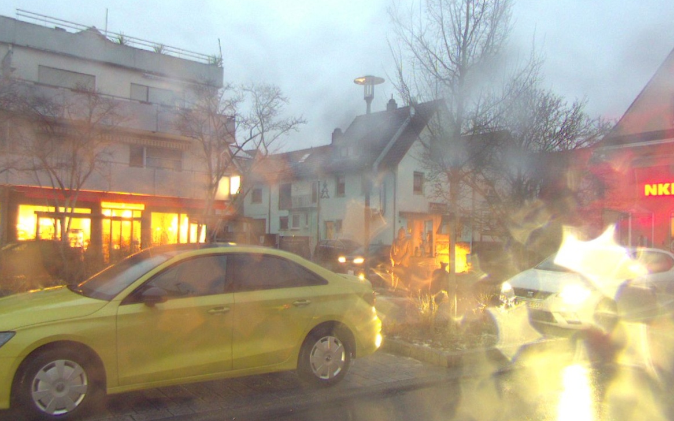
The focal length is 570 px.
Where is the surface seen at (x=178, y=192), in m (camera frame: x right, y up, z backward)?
(-7.47, 0.84, -26.14)

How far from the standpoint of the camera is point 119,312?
4.73 meters

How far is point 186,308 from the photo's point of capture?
5032 mm

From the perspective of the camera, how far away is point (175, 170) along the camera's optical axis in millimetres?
26103

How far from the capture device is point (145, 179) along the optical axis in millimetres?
25092

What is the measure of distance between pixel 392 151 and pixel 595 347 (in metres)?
29.9

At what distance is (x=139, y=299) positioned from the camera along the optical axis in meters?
4.86

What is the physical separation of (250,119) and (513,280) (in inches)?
233

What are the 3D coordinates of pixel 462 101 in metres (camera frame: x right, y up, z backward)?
(1.73, 1.47, -8.28)

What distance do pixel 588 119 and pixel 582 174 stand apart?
5.31 feet

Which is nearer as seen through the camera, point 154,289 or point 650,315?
point 154,289

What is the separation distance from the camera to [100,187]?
24.0 m

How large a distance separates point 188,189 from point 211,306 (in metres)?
22.2

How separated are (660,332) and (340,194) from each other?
31.3 metres

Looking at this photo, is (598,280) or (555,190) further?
(555,190)

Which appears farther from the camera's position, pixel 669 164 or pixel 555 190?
pixel 669 164

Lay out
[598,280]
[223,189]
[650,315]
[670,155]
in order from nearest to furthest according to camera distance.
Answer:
[598,280] → [650,315] → [223,189] → [670,155]

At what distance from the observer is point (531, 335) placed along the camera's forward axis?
28.7 ft

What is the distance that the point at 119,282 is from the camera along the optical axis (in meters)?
4.81

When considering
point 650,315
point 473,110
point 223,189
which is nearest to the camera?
point 473,110

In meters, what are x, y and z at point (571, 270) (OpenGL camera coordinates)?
(3.86, -0.97, -9.82)

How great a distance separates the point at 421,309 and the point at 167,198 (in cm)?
1966

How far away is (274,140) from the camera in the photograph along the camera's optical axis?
11.5 meters
